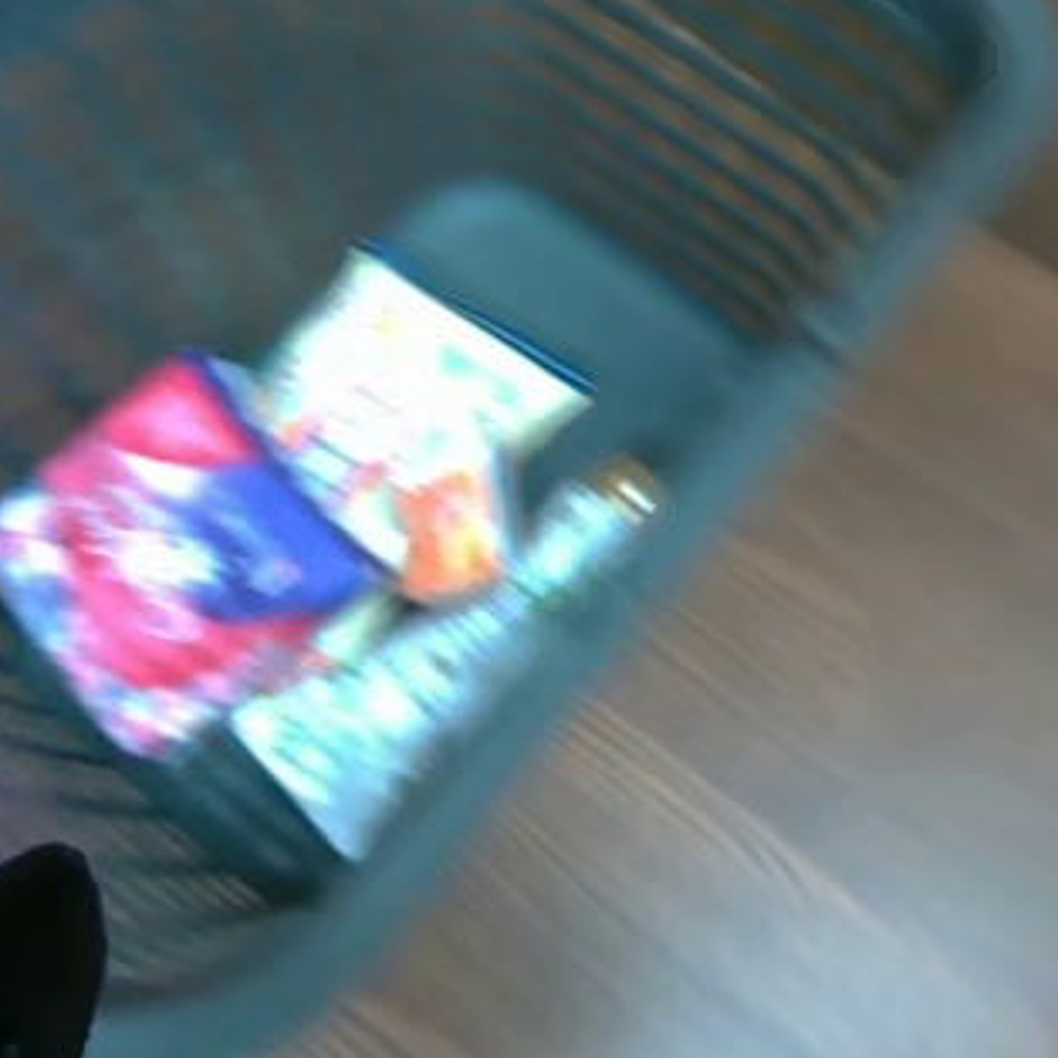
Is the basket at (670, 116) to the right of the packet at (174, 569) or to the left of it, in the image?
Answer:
right
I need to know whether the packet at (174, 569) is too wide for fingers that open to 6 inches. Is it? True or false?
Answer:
false
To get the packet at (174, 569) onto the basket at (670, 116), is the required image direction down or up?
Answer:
up
